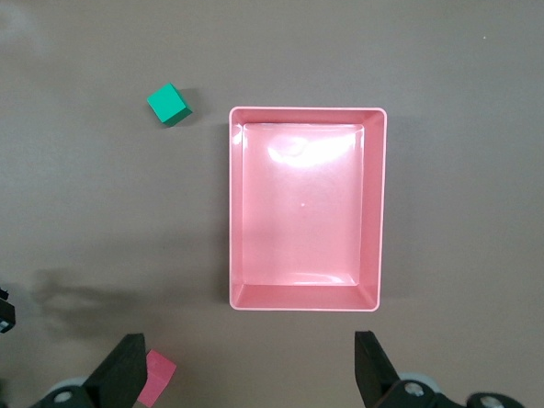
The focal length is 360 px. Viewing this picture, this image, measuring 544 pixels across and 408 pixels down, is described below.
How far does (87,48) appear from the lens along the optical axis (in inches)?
24.97

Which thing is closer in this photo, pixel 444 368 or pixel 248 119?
pixel 248 119

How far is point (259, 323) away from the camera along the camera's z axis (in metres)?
0.674

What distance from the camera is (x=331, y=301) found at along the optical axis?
59.7cm

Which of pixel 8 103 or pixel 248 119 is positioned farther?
pixel 8 103

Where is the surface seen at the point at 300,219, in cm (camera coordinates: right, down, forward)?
(5.1, 2.8, 65.2)

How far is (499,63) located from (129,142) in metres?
0.673

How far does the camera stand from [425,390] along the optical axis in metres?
0.101

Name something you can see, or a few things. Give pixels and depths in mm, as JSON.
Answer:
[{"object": "pink tray", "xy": [306, 119], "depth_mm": 611}]

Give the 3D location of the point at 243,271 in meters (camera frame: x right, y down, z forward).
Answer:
(-0.054, 0.126, 0.663)

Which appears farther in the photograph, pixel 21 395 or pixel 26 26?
pixel 21 395

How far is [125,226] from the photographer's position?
66.3 cm

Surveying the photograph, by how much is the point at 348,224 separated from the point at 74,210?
0.510 metres

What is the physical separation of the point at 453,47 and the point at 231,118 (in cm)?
41.2

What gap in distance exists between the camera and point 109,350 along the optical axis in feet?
2.254

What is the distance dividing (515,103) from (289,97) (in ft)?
1.313

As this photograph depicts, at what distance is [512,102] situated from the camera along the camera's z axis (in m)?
0.622

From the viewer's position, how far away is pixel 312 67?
627 mm
